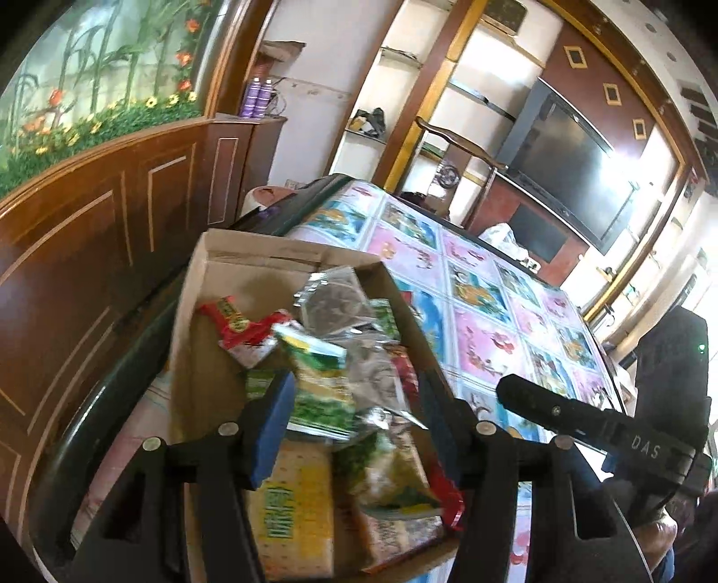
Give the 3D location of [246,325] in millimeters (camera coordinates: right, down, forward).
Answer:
(-82, 17, 191)

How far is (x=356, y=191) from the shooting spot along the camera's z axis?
562 mm

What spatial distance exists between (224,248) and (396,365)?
0.653 ft

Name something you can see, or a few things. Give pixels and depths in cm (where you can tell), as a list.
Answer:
- yellow cracker pack [292, 506]: 11.5 cm
- television [579, 165]
- wooden cabinet [90, 250]
- clear silvery packet [332, 305]
- red packet [242, 327]: 18.8 cm
- open cardboard box [269, 250]: 27.1 cm

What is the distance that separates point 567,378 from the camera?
1.245 ft

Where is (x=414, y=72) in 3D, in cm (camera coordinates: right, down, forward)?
(31.4, -126.2, 110.1)

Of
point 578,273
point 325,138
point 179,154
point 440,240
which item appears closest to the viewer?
point 440,240

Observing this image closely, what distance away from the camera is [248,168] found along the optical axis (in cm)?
129.2

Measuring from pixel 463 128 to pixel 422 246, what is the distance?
1.293 metres

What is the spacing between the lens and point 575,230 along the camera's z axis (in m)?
1.419

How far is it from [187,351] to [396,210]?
52.9cm

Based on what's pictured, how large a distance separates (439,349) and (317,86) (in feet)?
5.431

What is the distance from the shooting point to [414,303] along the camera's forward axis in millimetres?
361

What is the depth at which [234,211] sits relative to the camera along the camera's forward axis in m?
1.392

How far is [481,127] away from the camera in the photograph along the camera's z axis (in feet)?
4.151

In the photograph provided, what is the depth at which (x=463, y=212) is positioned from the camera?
163.2 cm

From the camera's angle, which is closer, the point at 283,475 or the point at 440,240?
the point at 283,475

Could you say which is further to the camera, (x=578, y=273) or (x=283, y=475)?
(x=578, y=273)
